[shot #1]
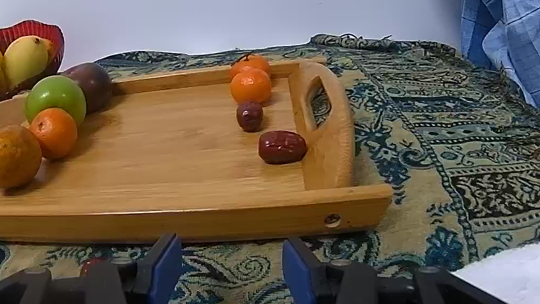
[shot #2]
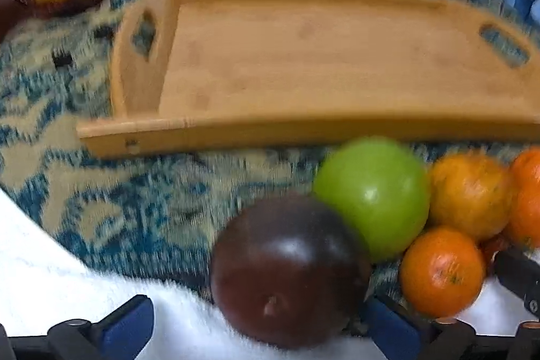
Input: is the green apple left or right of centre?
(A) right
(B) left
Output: A
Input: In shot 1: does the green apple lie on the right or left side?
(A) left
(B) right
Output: A
